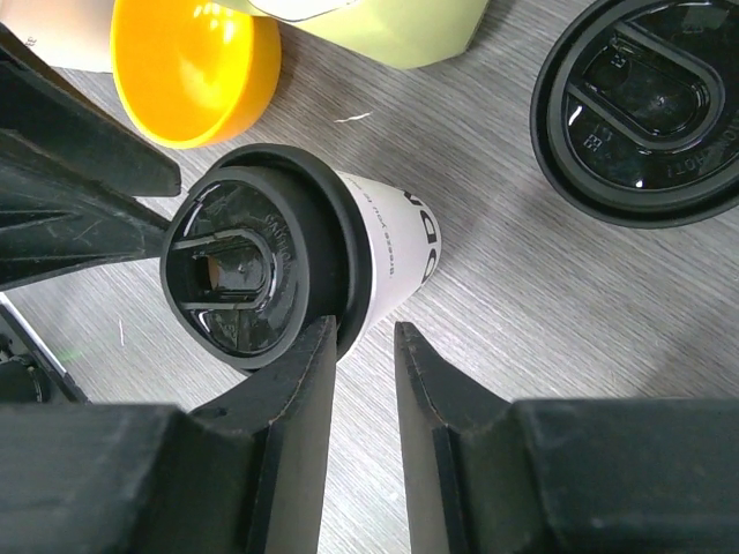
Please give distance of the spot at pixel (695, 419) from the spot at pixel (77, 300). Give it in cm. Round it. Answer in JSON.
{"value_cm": 50}
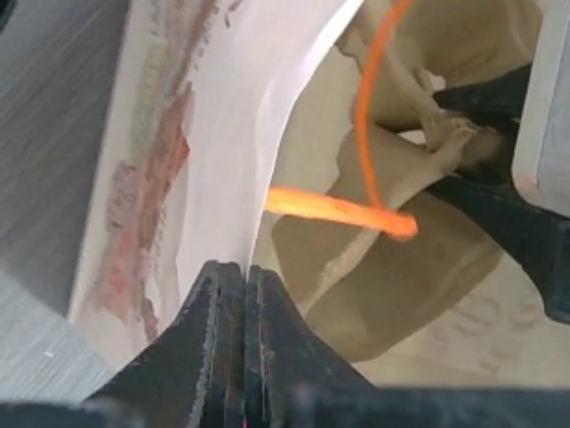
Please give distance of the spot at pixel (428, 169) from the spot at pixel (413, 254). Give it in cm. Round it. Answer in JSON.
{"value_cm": 5}
